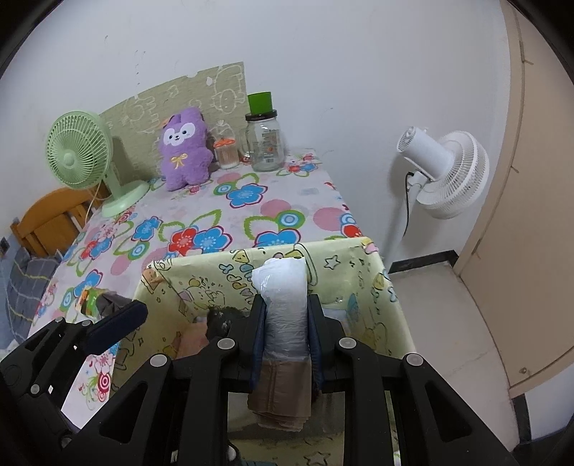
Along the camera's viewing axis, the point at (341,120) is 55 cm out.
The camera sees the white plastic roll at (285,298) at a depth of 11 cm.
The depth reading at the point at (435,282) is 102 cm.
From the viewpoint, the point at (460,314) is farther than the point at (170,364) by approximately 79 cm.
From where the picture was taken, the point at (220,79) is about 44 cm away.
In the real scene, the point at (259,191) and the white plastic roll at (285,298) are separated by 35 cm, point to point.
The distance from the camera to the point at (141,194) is 51 cm.
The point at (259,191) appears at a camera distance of 43 cm.
